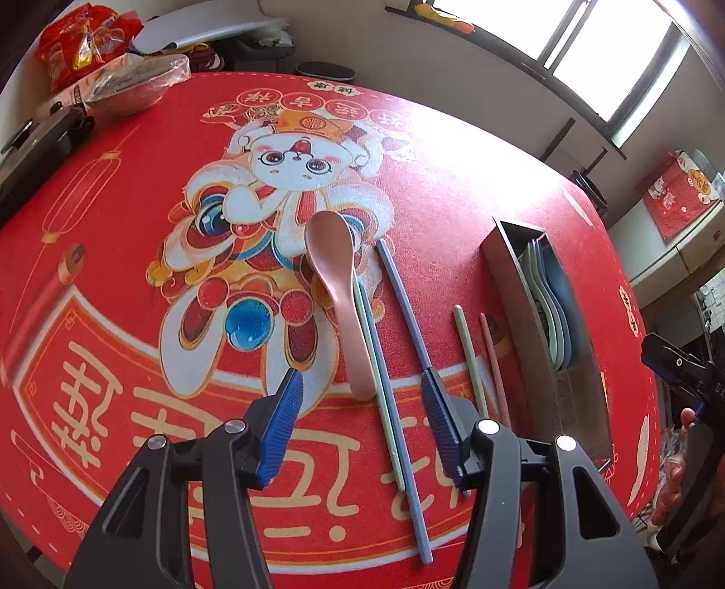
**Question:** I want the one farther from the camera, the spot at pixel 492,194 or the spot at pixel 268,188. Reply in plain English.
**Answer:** The spot at pixel 492,194 is further.

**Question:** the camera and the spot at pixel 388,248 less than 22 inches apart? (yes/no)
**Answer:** Yes

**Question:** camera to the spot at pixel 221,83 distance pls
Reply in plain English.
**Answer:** Depth: 13.6 inches.

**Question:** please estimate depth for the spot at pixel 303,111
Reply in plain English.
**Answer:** Its depth is about 13.2 inches.

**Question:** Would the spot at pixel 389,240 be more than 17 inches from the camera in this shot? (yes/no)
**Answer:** No

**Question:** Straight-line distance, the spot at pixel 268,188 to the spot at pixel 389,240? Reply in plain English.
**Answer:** Approximately 5.1 inches.

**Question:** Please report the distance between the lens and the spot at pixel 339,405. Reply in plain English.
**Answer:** Its depth is about 6.9 inches.

